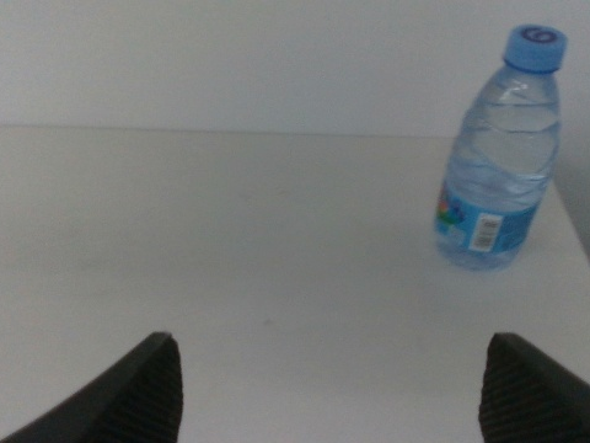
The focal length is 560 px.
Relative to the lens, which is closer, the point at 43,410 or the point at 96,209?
the point at 43,410

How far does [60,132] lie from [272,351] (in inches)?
12.46

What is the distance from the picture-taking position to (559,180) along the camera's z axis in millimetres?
554

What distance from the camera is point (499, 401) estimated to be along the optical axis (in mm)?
109

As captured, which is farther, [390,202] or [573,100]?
[573,100]

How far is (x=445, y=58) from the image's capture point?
48.1 centimetres

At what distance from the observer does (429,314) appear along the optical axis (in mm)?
370

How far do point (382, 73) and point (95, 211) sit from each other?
10.61 inches

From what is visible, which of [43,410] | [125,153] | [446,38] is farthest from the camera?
[125,153]

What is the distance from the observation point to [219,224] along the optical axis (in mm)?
435

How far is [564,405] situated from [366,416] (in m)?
0.244

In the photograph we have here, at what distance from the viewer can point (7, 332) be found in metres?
0.357

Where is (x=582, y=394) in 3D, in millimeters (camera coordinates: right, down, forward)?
(46, 27, 88)

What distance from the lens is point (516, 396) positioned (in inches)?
3.99

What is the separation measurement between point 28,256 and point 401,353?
27.1cm

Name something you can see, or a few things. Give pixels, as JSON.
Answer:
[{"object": "water bottle", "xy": [500, 155]}]

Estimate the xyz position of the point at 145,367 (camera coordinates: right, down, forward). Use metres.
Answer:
(-0.026, 0.025, 0.097)

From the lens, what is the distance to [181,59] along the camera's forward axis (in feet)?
1.603
